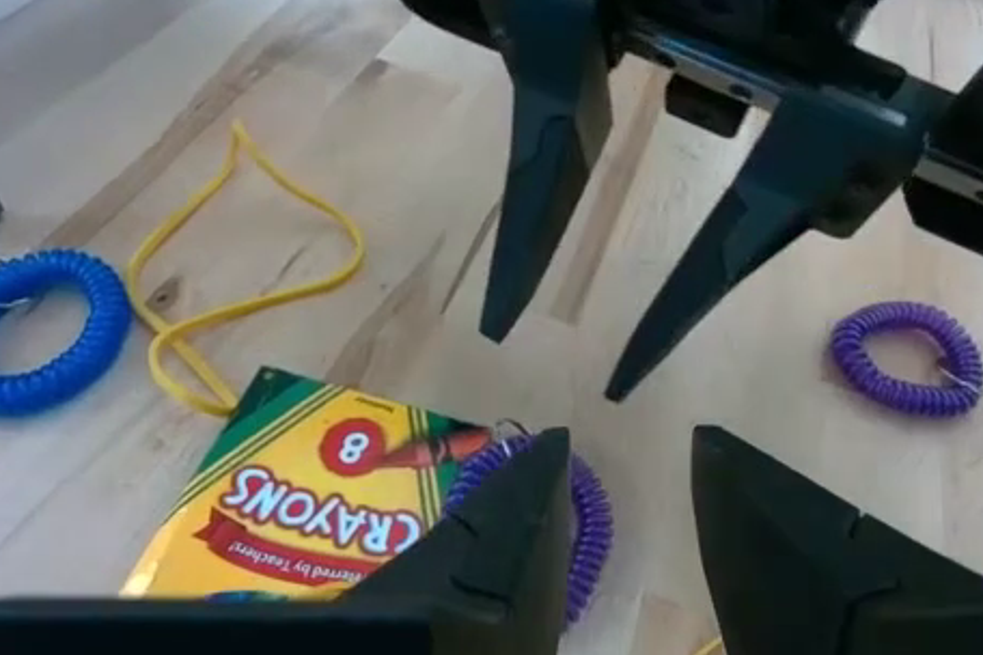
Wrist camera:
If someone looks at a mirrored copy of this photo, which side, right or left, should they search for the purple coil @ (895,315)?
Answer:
Left.
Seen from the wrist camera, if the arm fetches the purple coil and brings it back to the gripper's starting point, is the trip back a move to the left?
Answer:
Yes.
